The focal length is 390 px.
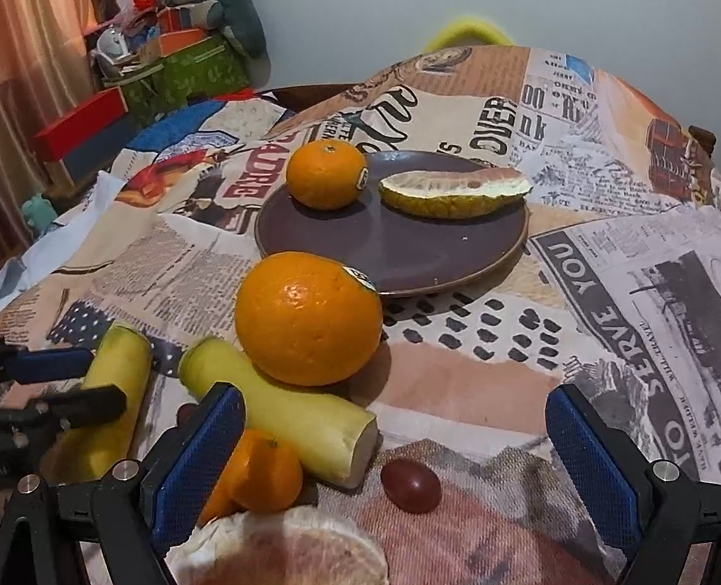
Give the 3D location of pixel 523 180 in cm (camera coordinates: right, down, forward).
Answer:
(12.0, -8.3, 26.4)

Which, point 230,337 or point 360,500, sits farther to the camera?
point 230,337

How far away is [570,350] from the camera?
0.184 m

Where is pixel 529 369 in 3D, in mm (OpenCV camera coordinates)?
(84, 39, 181)

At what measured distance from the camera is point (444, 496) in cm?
14.4

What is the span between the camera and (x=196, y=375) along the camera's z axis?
18.0 cm

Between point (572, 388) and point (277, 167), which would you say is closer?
point (572, 388)

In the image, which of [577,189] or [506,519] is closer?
[506,519]

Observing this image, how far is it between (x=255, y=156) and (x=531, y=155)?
0.286 meters

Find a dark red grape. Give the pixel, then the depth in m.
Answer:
[411, 487], 0.141 m

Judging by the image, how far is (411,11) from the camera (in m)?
1.154

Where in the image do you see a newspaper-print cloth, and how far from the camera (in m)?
(689, 271), 0.212 m

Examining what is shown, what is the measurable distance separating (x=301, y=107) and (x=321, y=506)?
98.8cm

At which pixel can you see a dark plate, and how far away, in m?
[405,252], 0.256 m

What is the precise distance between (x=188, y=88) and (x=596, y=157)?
1476 millimetres

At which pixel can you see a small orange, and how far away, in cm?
(326, 174), 27.5 cm

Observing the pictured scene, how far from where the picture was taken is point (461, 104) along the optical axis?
433mm

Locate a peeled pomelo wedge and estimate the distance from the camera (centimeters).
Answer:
(291, 568), 11.7 centimeters

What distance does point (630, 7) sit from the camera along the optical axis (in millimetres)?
804

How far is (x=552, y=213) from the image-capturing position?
0.266 meters

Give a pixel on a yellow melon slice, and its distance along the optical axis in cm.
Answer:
(455, 193), 25.9 cm

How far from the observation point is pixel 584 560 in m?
0.109

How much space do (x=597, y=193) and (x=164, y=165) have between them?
474 millimetres
